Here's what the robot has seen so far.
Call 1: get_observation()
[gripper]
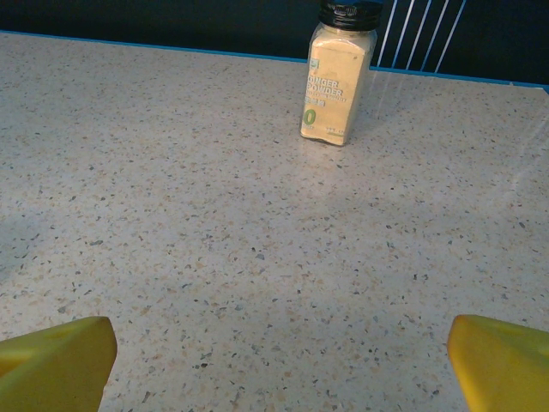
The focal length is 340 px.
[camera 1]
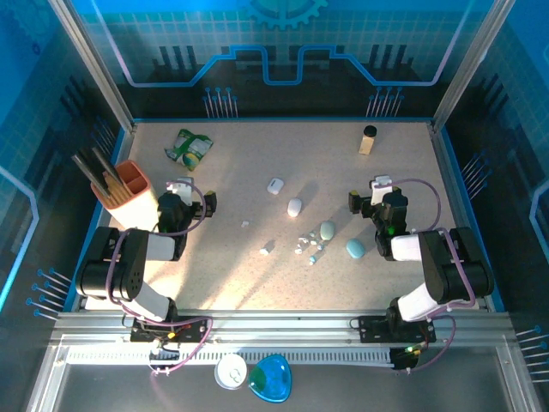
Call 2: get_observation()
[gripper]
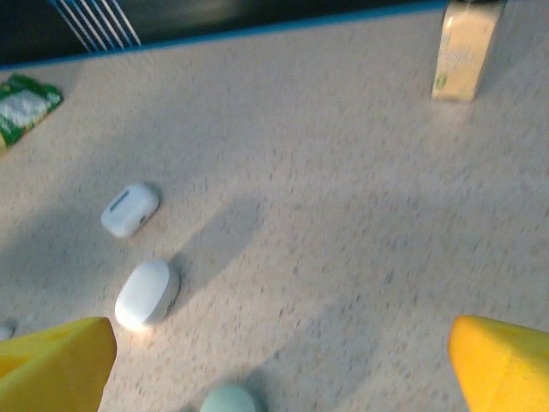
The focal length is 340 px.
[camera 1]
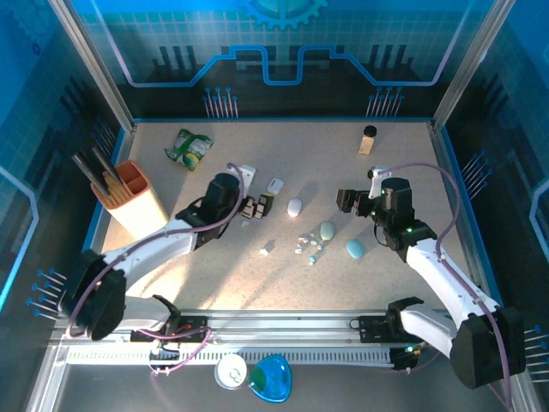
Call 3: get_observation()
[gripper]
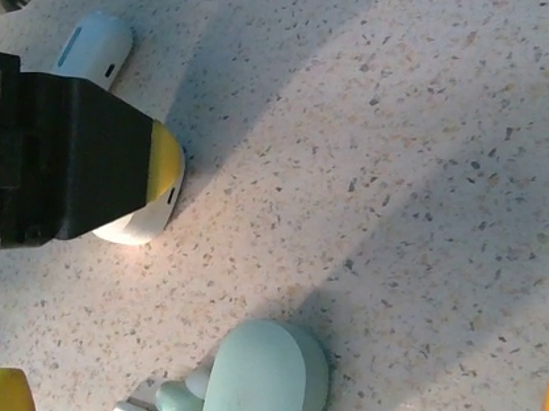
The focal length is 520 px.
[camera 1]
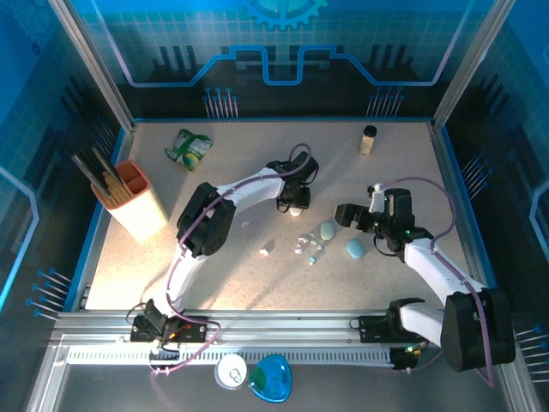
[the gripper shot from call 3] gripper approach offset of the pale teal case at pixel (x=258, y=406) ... 5.8 cm
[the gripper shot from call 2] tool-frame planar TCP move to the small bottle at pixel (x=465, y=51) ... 15.9 cm to the right, then 6.7 cm up
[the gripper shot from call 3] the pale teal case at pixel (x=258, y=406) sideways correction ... 0.9 cm to the left
